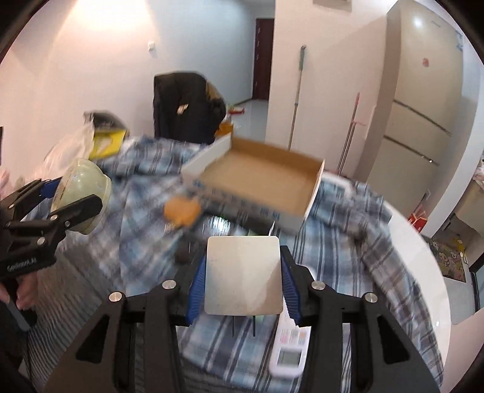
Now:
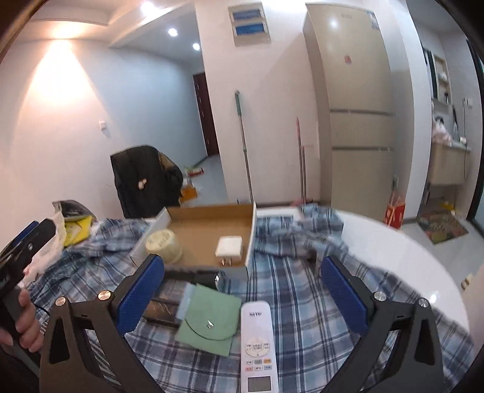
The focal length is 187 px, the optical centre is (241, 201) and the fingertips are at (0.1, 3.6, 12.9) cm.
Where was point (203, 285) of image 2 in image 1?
[254, 231]
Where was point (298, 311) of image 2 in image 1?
[337, 286]
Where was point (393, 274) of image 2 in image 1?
[418, 285]
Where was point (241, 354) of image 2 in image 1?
[279, 320]
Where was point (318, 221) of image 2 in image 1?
[371, 204]
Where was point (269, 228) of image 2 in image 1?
[324, 192]
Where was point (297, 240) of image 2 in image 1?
[352, 215]
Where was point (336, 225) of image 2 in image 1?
[386, 215]
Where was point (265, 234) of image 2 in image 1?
[320, 197]
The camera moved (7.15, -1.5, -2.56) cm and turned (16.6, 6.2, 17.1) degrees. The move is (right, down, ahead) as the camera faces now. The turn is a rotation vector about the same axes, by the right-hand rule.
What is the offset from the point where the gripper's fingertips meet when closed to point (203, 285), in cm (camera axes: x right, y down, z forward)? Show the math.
Match in image 1: (254, 231)
Lens distortion: too large to triangulate
Depth by eye ~ 26.0 cm
Right of the camera ~ -5.7 cm
Down from the camera ~ 12.7 cm
Offset = (right, down, depth) - fingertips = (-5.7, 12.7, 26.0) - (0.1, 3.6, 12.9) = (-5.8, 9.1, 13.1) cm
Between the fingers? no
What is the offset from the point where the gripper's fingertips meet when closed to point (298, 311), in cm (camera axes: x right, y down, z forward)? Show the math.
Match in image 1: (337, 286)
Lens distortion: too large to triangulate
Depth by eye ~ 22.0 cm
Right of the camera ~ 8.0 cm
Down from the camera ~ 15.3 cm
Offset = (right, down, depth) - fingertips = (8.0, 15.3, 22.0) - (0.1, 3.6, 12.9) = (7.9, 11.7, 9.1) cm
Between the fingers? no
